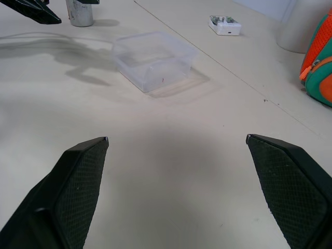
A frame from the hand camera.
### If I'm looking through this camera, how far away is point (209, 57)? Tell me briefly.
0.395m or so.

### If I'm looking through this camera, how far away is point (227, 75)? Tell me briefly.
0.351m or so.

### If I'm looking through this camera, how far away is point (107, 116)? Tell me briefly.
0.256m or so.

### If I'm looking through this camera, how far away is the packet at pixel (224, 24)? Tell me briefly.
0.479m or so.

### If I'm looking through this camera, how far away is point (324, 134)? Tell me briefly.
0.260m or so.

